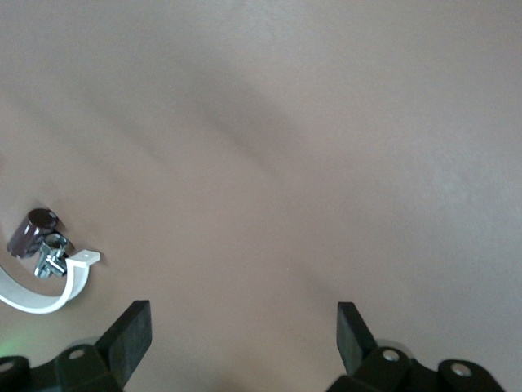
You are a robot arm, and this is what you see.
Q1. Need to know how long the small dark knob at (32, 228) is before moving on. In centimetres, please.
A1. 6.6

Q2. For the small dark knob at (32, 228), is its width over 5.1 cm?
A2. no

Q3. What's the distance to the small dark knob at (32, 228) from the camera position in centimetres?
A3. 33.8

